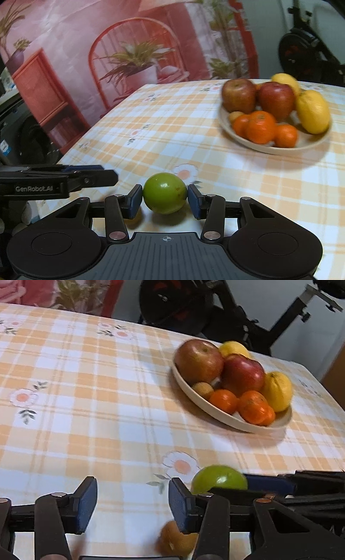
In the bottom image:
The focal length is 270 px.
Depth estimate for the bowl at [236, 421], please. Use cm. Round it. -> That's 30 centimetres.
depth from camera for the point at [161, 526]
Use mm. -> Approximately 200 millimetres.
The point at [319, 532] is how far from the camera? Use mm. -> Roughly 69 millimetres.
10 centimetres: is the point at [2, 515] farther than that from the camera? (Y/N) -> N
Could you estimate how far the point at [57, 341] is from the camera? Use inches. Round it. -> Depth: 14 inches.
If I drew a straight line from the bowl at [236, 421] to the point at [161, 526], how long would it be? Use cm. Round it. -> Straight line: 15 centimetres.
